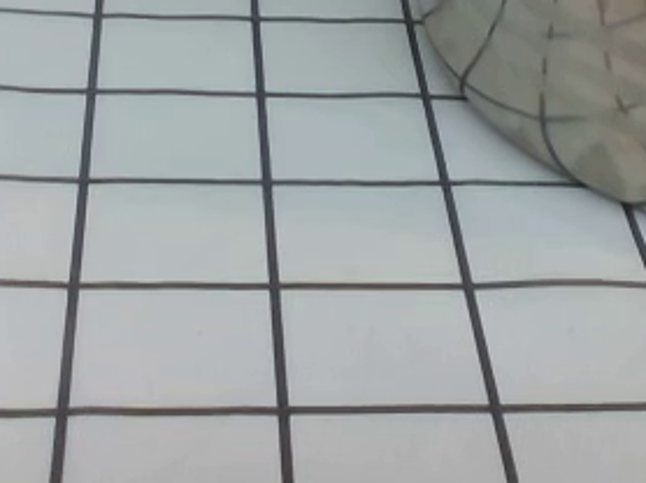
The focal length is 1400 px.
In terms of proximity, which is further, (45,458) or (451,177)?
(451,177)

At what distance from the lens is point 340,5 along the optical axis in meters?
0.398

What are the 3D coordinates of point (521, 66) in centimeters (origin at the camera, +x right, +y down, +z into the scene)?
(5.0, -4.5, 35.4)

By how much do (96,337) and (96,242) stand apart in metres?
0.029

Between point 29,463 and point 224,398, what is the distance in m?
0.041

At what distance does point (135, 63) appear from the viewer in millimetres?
372

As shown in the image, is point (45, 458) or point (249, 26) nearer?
point (45, 458)

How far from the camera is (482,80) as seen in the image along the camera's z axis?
363 millimetres

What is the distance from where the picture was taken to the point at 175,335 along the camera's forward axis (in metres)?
0.306

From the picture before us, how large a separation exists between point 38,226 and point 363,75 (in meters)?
0.101

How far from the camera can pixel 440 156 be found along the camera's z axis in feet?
1.164

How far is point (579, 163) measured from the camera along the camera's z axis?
13.78 inches

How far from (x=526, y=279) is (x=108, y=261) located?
0.096 meters

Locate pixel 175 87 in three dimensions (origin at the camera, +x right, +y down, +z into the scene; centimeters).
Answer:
(-3.9, -4.1, 36.7)

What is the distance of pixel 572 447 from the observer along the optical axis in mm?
291

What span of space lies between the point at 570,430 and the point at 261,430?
0.064 meters

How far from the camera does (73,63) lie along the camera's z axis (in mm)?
370

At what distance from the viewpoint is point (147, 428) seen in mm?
288

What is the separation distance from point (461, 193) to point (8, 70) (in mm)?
123

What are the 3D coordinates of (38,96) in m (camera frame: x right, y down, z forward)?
(-0.073, -0.037, 0.359)
